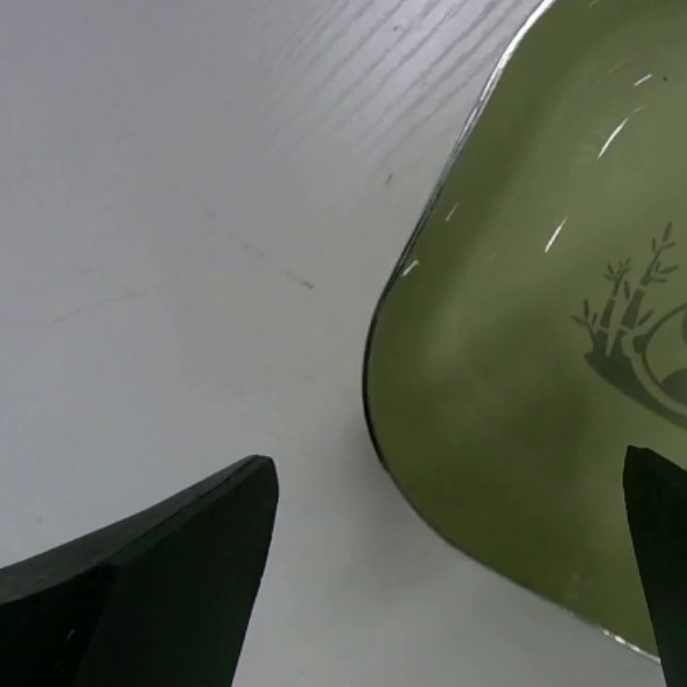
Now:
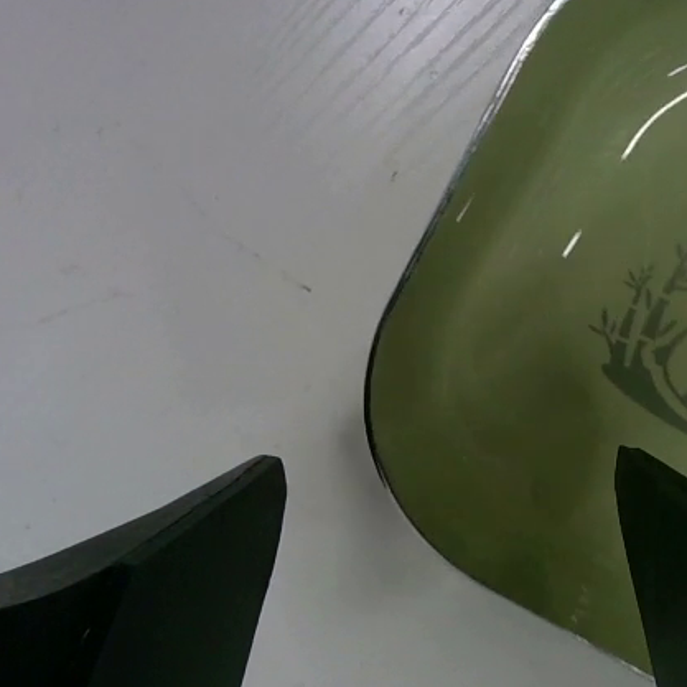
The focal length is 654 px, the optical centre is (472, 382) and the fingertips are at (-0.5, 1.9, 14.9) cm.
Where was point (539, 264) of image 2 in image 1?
[523, 260]
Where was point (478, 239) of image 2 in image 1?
[465, 238]
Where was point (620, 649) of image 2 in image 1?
[618, 628]
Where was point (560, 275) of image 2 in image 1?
[543, 269]
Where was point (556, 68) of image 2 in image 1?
[534, 75]
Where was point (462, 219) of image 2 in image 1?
[450, 219]
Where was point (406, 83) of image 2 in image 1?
[400, 93]
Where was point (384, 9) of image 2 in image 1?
[380, 26]
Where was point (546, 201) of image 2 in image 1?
[527, 201]
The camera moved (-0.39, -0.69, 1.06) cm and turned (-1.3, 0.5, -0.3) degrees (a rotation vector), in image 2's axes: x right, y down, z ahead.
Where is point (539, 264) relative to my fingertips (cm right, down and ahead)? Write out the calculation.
Same point in image 1: (523, 260)
Lens distortion: small
Corrected for the turn = (523, 260) rotated by (1.3, -0.5, 0.3) degrees = (518, 245)
Parallax in x = 518 - 539 = -21 px
Pixels from centre = 518 - 472 = 46 px
Depth = (focal length * move right - pixels from centre * move ahead) / parallax = (654 * (-0.39) - 46 * 1.06) / (-21) = (-255.06 - 48.76) / (-21) = -303.82 / (-21) = 14.5 cm
Right of the camera = (x - centre x) * depth / focal length = (539 - 472) * 14.5 / 654 = 1.5 cm
Down from the camera = (y - centre y) * depth / focal length = (264 - 382) * 14.5 / 654 = -2.6 cm
Offset = (right, down, depth) - fingertips = (1.5, -2.6, 14.5) - (-0.5, 1.9, 14.9) = (2.0, -4.5, -0.4) cm
Would closing now pinch that exact spot? no
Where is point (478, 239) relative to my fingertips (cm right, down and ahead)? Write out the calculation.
Same point in image 1: (465, 238)
Lens distortion: small
Corrected for the turn = (465, 238) rotated by (1.3, -0.5, 0.3) degrees = (460, 222)
Parallax in x = 460 - 478 = -18 px
Pixels from centre = 460 - 472 = -12 px
Depth = (focal length * move right - pixels from centre * move ahead) / parallax = (654 * (-0.39) - (-12) * 1.06) / (-18) = (-255.06 - (-12.72)) / (-18) = -242.34 / (-18) = 13.5 cm
Right of the camera = (x - centre x) * depth / focal length = (478 - 472) * 13.5 / 654 = 0.1 cm
Down from the camera = (y - centre y) * depth / focal length = (239 - 382) * 13.5 / 654 = -3.0 cm
Offset = (right, down, depth) - fingertips = (0.1, -3.0, 13.5) - (-0.5, 1.9, 14.9) = (0.6, -4.9, -1.4) cm
Would closing now pinch that exact spot? no
